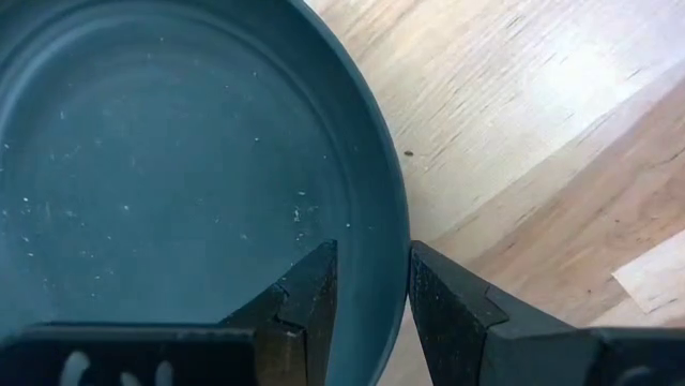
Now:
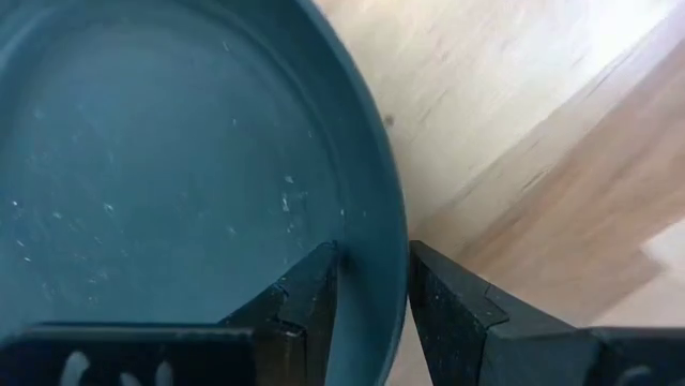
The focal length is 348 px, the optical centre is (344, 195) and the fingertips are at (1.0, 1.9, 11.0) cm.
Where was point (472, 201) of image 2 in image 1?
[473, 228]
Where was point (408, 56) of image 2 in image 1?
[427, 103]
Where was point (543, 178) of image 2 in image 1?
[534, 214]
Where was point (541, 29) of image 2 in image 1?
[541, 89]
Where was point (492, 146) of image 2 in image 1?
[495, 182]
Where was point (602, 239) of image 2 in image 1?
[580, 267]
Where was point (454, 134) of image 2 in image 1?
[462, 170]
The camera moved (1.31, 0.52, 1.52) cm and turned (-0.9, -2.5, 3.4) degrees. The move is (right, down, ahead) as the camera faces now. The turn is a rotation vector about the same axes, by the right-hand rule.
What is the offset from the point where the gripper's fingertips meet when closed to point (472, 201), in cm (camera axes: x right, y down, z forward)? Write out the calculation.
Same point in image 1: (473, 228)
Lens distortion: small
Corrected for the turn = (473, 228) rotated by (0.9, 2.5, -3.4) degrees = (492, 215)
Parallax in x = 492 − 472 = 20 px
Pixels from centre = 492 − 344 = 148 px
Depth = (focal length × move right − pixels from centre × move ahead) / parallax = (348 × 1.31 − 148 × 1.52) / 20 = (455.88 − 224.96) / 20 = 230.92 / 20 = 11.5 cm
Right of the camera = (x − centre x) × depth / focal length = (472 − 344) × 11.5 / 348 = 4.2 cm
Down from the camera = (y − centre y) × depth / focal length = (201 − 195) × 11.5 / 348 = 0.2 cm
Offset = (right, down, depth) − fingertips = (4.2, 0.2, 11.5) − (1.0, 1.9, 11.0) = (3.2, -1.7, 0.5) cm
If I closed now, would that point be between the fingertips? maybe
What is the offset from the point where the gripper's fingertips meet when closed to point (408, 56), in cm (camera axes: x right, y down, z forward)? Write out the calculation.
Same point in image 1: (427, 103)
Lens distortion: small
Corrected for the turn = (427, 103) rotated by (0.9, 2.5, -3.4) degrees = (438, 91)
Parallax in y = 91 − 56 = 35 px
Pixels from centre = 91 − 195 = -104 px
Depth = (focal length × move down − pixels from centre × move ahead) / parallax = (348 × 0.52 − (-104) × 1.52) / 35 = (180.96 − (-158.08)) / 35 = 339.04 / 35 = 9.7 cm
Right of the camera = (x − centre x) × depth / focal length = (408 − 344) × 9.7 / 348 = 1.8 cm
Down from the camera = (y − centre y) × depth / focal length = (56 − 195) × 9.7 / 348 = -3.9 cm
Offset = (right, down, depth) − fingertips = (1.8, -3.9, 9.7) − (1.0, 1.9, 11.0) = (0.8, -5.8, -1.3) cm
If I closed now, would that point be between the fingertips? no
